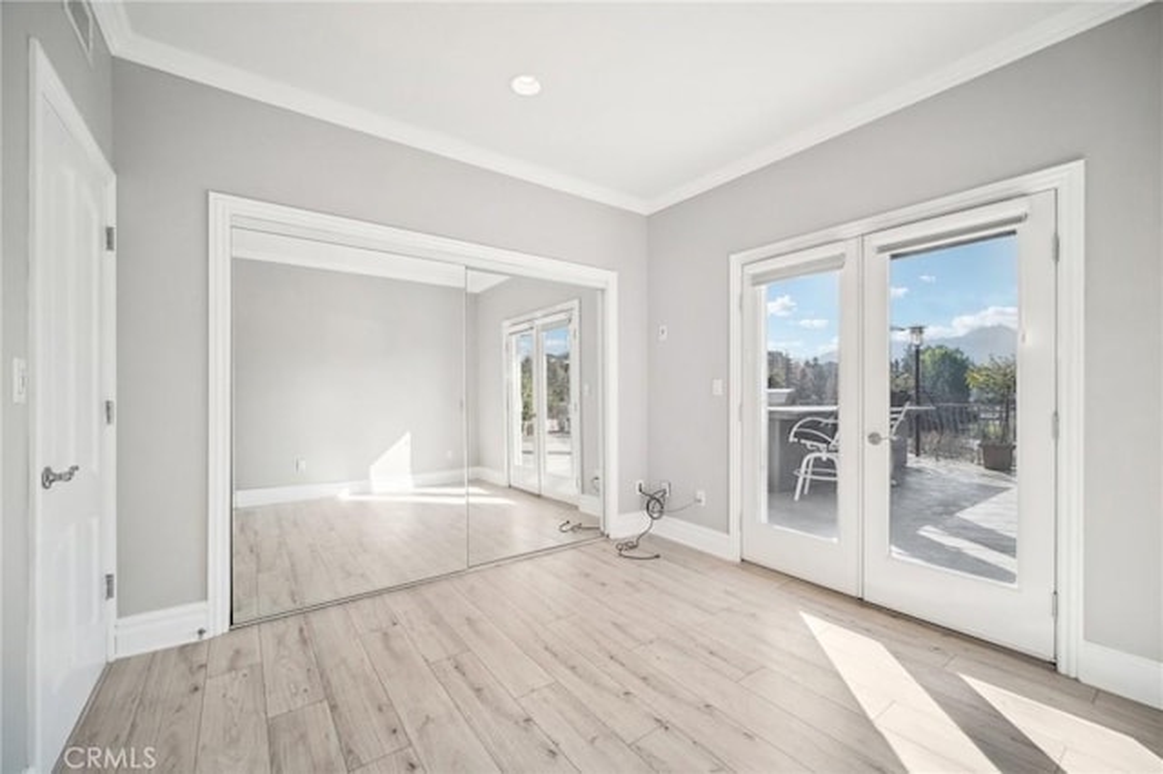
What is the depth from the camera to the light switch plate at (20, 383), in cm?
137.3
